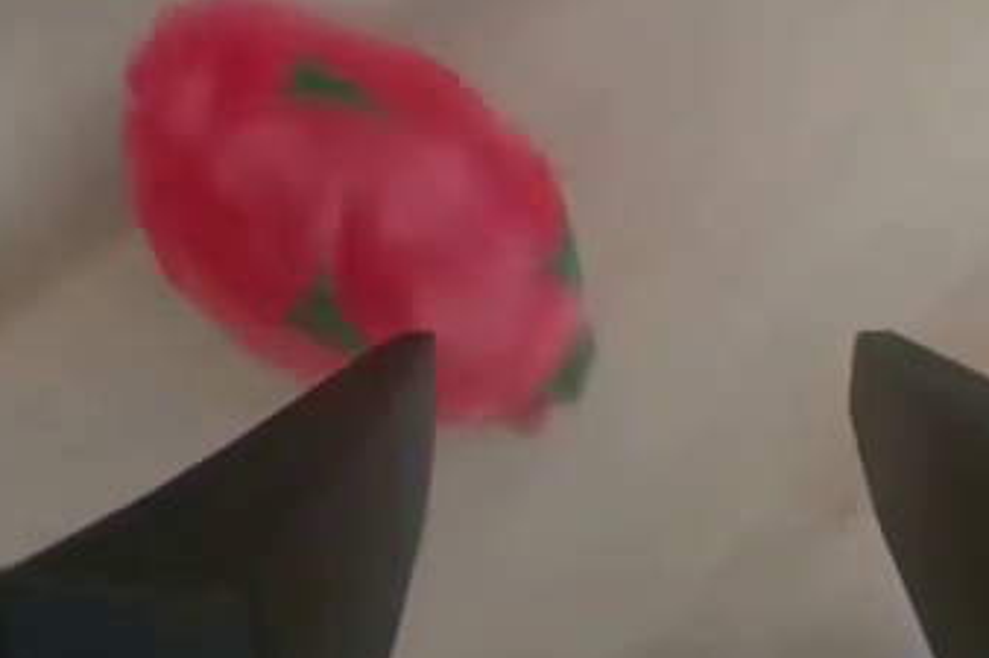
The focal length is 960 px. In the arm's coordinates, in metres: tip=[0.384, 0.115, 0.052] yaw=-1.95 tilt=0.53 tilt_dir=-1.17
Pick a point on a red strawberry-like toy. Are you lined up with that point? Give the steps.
Red strawberry-like toy: pixel (352, 217)
Going straight down, the gripper lands at: (493, 306)
Error right in the image: about -0.031 m
Error up in the image: about 0.016 m
Image right, in the arm's axes = (cos(yaw), sin(yaw)) = (cos(-1.95), sin(-1.95)) = (-0.370, -0.929)
Image up, in the arm's axes = (-sin(yaw), cos(yaw)) = (0.929, -0.370)
Move = error right * image right + error up * image up = -0.031 * (-0.370, -0.929) + 0.016 * (0.929, -0.370) = (0.026, 0.023) m
Target = tip + move = (0.384, 0.115) + (0.026, 0.023) = (0.410, 0.138) m
Length of the move = sqrt(0.026^2 + 0.023^2) = 0.035 m
Lined up (within 0.02 m)? 0.035 >= 0.02, so no
